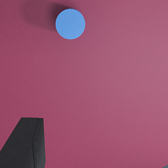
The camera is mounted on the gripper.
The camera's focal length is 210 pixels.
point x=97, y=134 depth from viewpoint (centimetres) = 32.7
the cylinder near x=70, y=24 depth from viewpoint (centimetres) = 24.0
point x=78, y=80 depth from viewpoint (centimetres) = 29.4
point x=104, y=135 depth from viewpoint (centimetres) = 32.8
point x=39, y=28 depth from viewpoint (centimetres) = 26.7
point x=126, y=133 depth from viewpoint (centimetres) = 32.8
